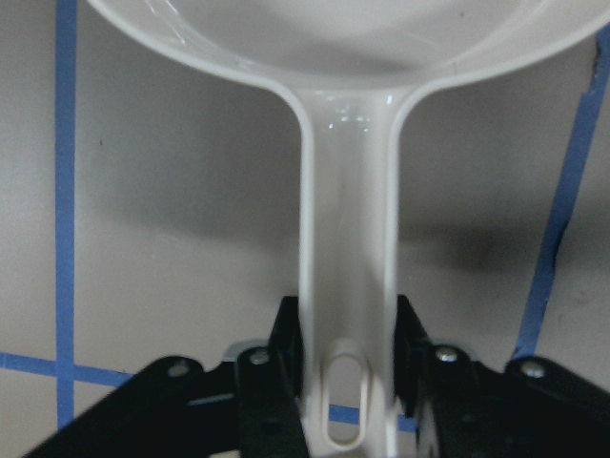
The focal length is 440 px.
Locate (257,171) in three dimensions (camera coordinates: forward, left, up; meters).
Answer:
(0.212, 0.025, 0.027)

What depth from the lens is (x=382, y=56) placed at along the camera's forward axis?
0.180 meters

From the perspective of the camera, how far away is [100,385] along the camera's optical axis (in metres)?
0.234

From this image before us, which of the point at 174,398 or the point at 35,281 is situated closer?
the point at 174,398

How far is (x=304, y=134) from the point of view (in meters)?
0.144

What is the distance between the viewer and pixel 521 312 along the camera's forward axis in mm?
215

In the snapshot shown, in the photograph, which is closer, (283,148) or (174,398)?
(174,398)

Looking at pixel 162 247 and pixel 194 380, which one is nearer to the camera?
pixel 194 380

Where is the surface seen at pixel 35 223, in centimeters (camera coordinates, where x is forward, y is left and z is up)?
(22.2, 13.8, 0.2)

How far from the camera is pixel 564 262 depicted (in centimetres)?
21.1

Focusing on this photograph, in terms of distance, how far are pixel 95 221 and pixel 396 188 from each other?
15.4cm

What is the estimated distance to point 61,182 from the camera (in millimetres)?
218

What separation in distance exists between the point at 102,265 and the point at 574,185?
0.762 ft

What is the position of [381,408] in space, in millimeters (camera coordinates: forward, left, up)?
(142, -23, -58)

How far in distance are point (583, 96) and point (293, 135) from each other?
0.133m

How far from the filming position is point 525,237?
210 millimetres

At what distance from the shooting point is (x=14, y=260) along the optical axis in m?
0.226

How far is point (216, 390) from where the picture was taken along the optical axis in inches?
3.98

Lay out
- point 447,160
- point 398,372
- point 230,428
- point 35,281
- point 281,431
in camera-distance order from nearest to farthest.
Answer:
point 281,431 → point 230,428 → point 398,372 → point 447,160 → point 35,281

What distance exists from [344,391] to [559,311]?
4.45 inches

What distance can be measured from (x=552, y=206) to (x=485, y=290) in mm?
50

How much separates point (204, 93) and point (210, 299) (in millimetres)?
101

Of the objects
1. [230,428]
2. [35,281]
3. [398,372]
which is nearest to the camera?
[230,428]
